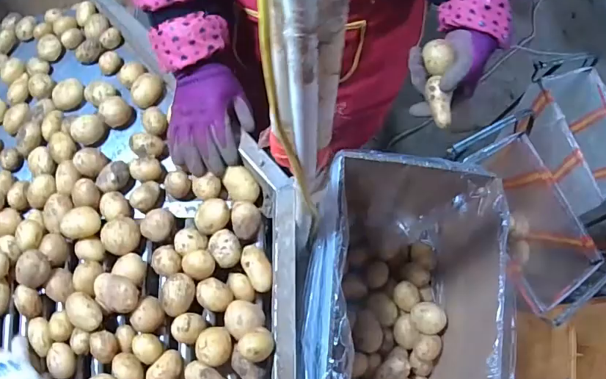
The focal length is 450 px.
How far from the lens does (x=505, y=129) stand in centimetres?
75.9

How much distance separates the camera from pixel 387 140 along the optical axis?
59.48 inches

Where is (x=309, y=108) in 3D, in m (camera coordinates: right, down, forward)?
(0.005, -0.064, 0.352)

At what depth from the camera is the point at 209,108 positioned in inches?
22.12

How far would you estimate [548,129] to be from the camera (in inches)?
31.92

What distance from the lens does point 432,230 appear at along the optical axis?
28.19 inches

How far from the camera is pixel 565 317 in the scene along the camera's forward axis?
2.061ft

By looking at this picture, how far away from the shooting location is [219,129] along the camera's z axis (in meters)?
0.567

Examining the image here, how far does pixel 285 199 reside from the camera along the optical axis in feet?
1.874

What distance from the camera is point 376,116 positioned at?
0.861 meters
